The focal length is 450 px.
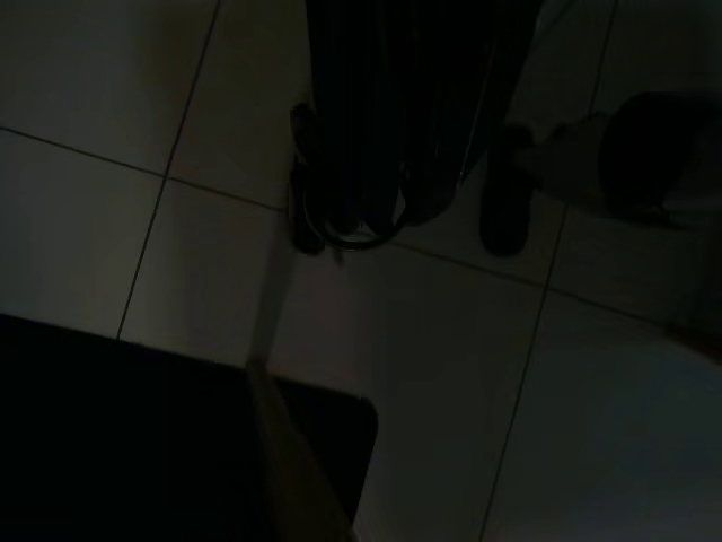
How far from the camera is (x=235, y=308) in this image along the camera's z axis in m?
0.629

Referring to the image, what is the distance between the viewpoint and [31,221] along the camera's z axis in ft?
1.914

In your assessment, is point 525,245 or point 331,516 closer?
point 331,516

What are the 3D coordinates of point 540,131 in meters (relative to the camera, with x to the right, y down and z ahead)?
(0.279, -0.228, 0.689)

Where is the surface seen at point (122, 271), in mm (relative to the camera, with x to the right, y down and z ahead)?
(-321, -10, 599)

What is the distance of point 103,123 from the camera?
0.590 meters

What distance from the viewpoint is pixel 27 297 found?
1.923ft

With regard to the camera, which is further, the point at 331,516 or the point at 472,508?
the point at 472,508

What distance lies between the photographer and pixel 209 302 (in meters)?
0.622

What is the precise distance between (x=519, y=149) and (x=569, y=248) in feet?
0.581

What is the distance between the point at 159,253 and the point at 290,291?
7.32 inches

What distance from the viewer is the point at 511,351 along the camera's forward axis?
2.274 feet

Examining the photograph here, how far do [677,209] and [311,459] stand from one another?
385 mm

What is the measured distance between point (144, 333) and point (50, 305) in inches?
4.94

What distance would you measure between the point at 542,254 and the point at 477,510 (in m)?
0.414

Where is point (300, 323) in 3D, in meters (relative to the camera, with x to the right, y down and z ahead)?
(-0.086, 0.064, 0.643)

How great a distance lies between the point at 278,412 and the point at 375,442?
0.218m

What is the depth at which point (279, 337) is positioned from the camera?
639mm

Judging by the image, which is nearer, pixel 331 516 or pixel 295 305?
pixel 331 516

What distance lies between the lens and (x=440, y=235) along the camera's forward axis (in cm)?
67.0

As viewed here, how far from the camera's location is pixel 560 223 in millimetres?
698
